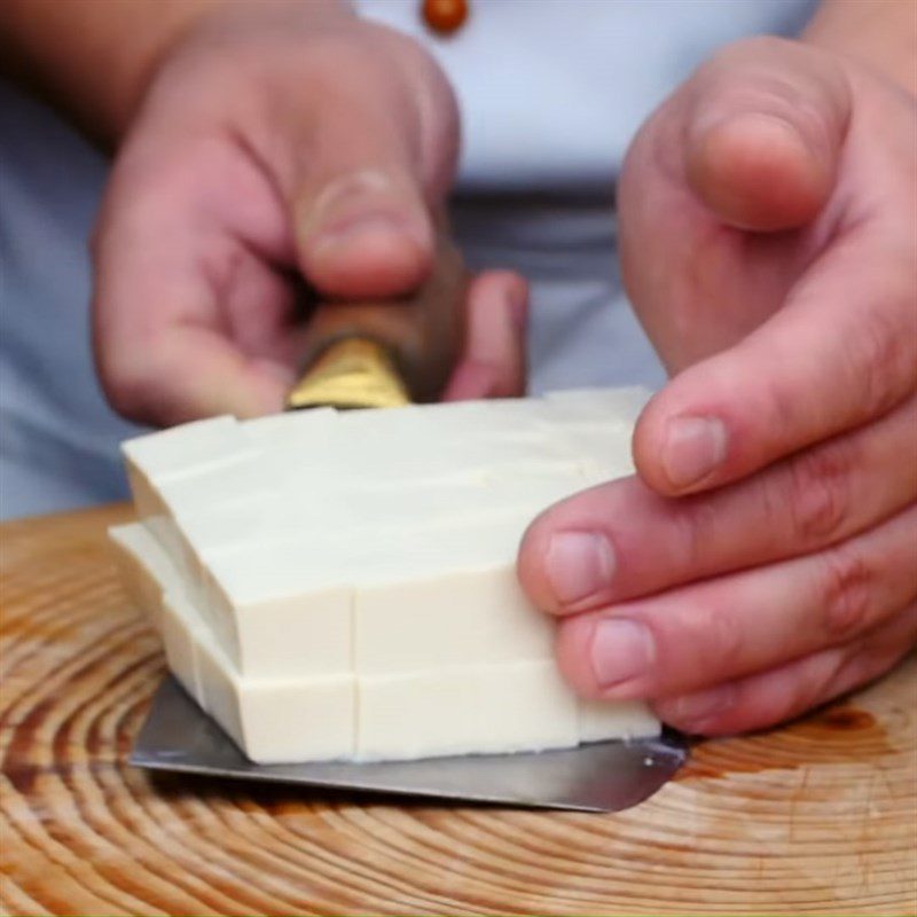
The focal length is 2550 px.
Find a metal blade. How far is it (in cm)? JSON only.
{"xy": [423, 777], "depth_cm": 44.3}
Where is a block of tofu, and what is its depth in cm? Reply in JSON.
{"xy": [369, 573], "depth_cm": 44.0}
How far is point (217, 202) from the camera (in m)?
0.587
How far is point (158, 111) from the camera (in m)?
0.597
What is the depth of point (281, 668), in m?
0.441
